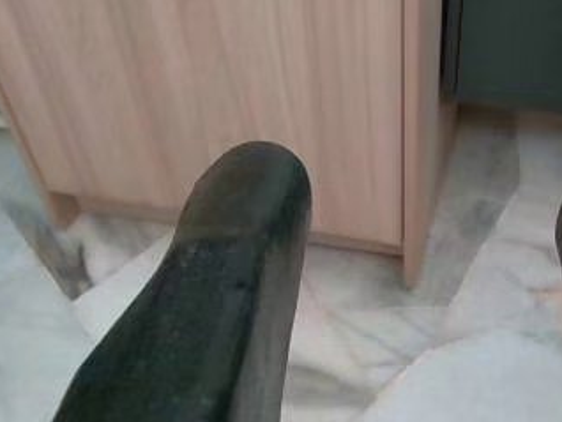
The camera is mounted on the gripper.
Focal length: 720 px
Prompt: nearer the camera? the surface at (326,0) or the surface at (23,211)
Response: the surface at (326,0)

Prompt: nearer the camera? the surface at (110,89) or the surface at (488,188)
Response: the surface at (110,89)

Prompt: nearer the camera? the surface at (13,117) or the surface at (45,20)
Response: the surface at (45,20)

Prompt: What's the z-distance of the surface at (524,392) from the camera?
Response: around 88.9 centimeters

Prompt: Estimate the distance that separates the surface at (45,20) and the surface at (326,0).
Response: around 35.6 centimeters

